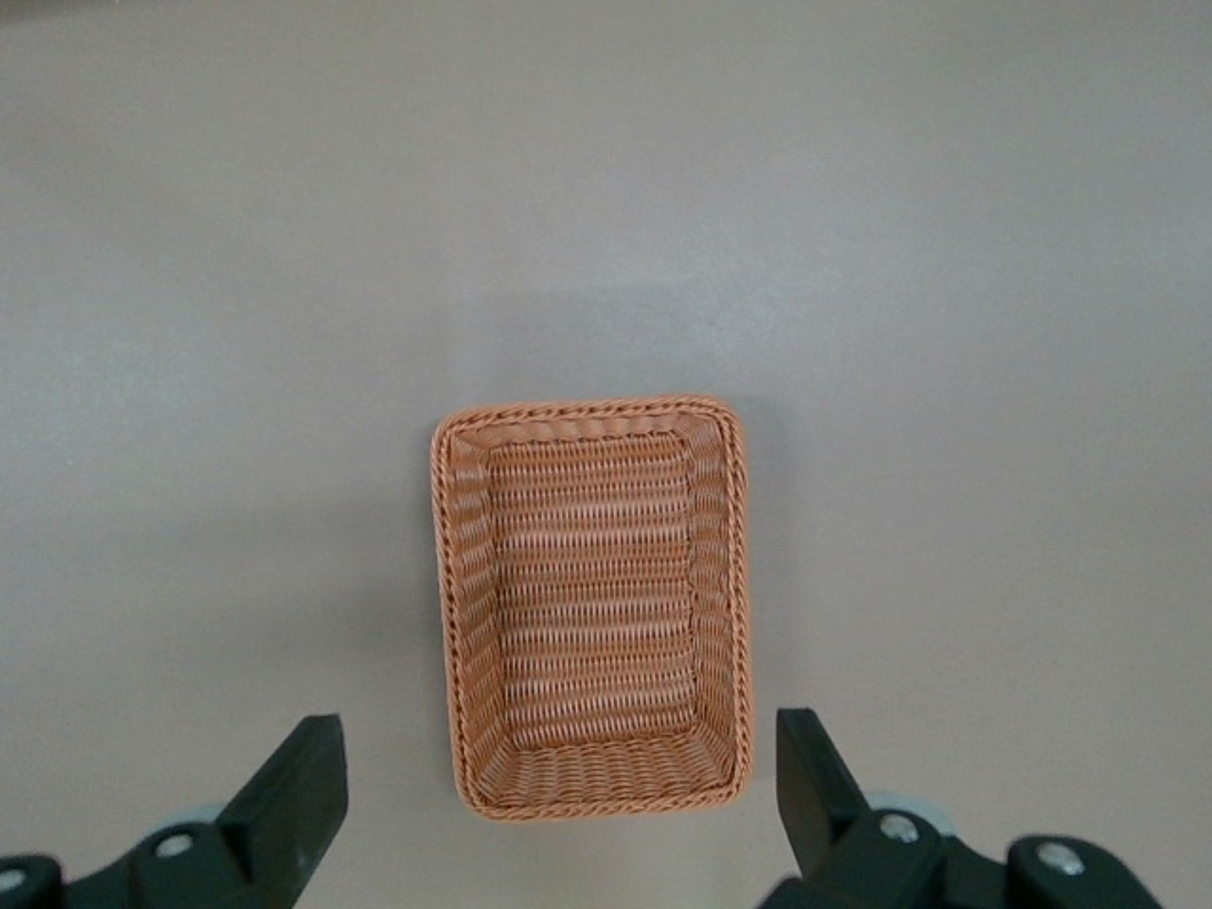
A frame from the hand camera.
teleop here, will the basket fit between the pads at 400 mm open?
yep
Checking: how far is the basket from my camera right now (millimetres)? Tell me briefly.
From where the picture was taken, the basket is about 629 mm away.
